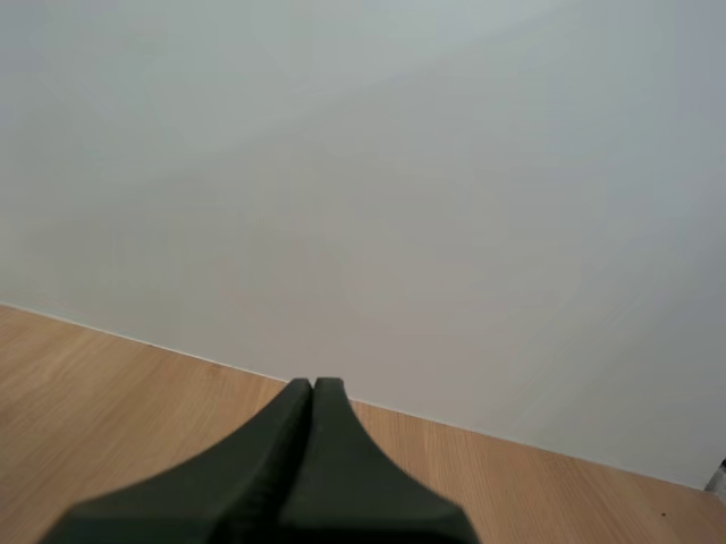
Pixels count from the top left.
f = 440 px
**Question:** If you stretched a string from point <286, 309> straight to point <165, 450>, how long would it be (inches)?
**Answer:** 6.1 inches.

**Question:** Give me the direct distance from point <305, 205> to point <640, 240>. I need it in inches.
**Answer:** 11.6 inches.

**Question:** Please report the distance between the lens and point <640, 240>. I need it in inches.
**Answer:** 15.1 inches.

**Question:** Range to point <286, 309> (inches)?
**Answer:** 16.4 inches.

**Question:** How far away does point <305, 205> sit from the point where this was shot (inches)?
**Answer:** 15.1 inches.

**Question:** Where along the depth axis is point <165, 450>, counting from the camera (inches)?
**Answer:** 12.6 inches.

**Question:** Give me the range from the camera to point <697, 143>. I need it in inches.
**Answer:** 13.9 inches.

